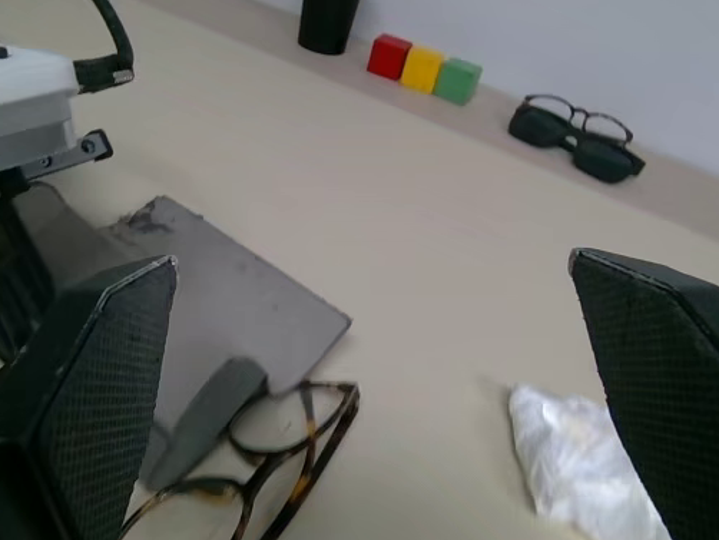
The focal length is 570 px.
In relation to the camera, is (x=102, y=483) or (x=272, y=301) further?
(x=272, y=301)

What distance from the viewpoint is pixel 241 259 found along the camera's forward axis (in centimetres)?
30.8

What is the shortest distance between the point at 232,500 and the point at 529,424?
5.41 inches

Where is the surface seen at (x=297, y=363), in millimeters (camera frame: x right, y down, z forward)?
(-30, 45, 275)

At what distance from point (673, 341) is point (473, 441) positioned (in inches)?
8.15

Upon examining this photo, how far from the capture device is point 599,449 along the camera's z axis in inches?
10.22

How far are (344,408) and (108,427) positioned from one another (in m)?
0.194

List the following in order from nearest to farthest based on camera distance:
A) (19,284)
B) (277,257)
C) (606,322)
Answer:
(606,322), (19,284), (277,257)

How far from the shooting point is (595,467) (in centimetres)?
25.2

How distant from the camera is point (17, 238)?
199mm

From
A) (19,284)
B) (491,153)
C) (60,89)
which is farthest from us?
(491,153)

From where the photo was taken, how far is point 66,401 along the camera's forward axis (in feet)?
0.198

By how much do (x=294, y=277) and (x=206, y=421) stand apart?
0.115 metres

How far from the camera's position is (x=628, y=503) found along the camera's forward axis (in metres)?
0.244

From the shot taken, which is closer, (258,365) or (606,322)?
(606,322)

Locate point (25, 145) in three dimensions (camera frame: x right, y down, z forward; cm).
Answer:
(-9.7, -3.6, 15.4)

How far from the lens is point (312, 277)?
33.1 cm

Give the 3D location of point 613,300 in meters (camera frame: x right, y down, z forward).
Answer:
(0.039, 0.005, 0.090)

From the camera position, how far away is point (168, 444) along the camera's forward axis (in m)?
0.218

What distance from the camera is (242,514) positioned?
0.685 ft

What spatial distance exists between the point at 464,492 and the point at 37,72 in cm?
22.3

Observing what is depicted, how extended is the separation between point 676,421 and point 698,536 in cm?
1.3

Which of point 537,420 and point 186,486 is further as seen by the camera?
point 537,420
